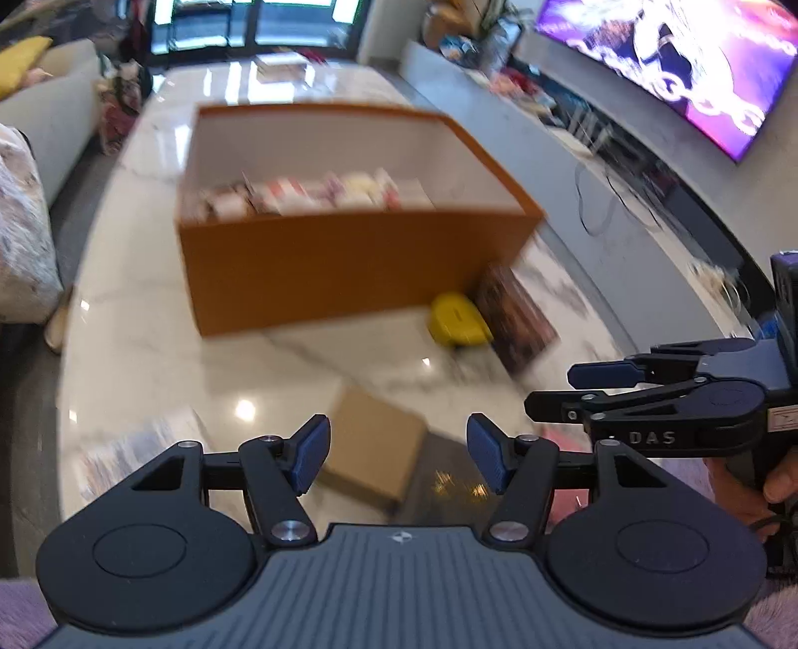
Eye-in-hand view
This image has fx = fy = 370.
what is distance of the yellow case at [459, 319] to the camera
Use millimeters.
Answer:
336mm.
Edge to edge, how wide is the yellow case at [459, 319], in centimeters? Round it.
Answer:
5cm.
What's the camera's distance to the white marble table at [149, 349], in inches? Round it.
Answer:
10in.
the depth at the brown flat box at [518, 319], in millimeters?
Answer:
316mm.
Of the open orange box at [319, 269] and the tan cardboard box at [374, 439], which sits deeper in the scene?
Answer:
The open orange box.
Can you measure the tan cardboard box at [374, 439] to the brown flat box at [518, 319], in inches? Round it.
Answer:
7in.
